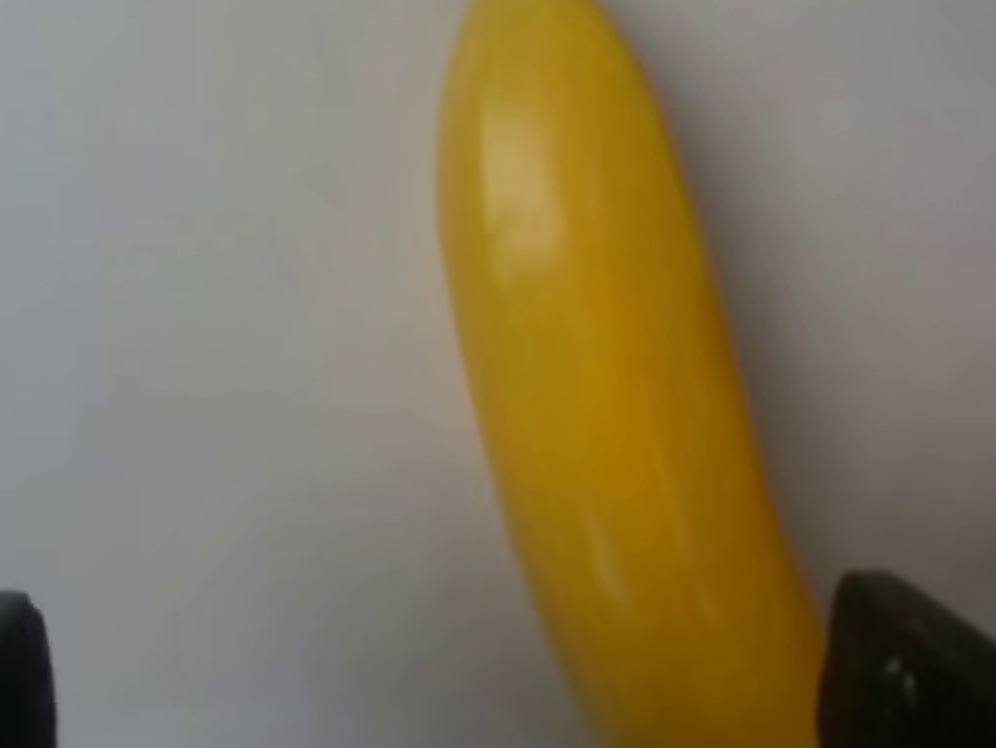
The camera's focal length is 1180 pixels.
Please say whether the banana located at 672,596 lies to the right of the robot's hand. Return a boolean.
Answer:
True
